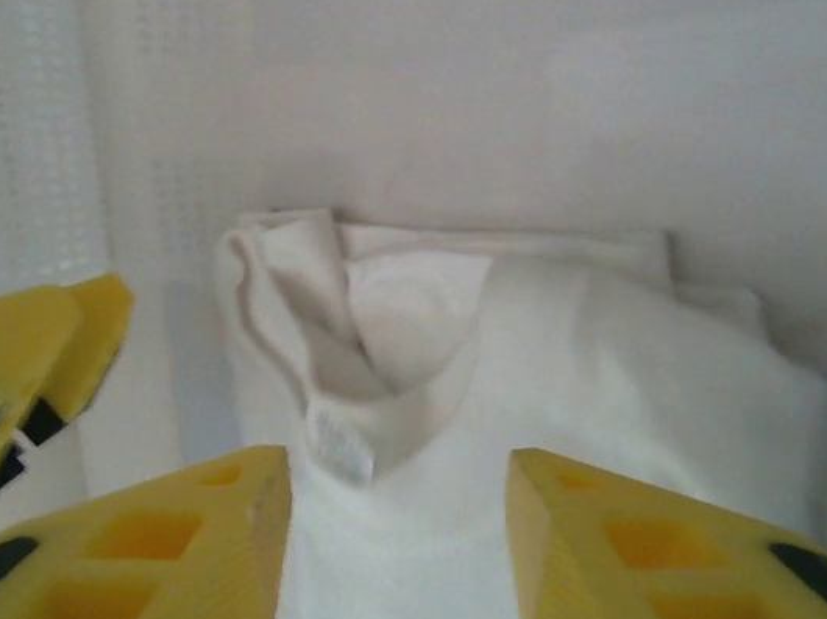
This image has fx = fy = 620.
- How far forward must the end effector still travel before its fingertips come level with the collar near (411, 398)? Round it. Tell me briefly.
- Approximately 3 inches.
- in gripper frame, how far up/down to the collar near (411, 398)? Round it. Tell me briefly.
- Shift 2 inches down.
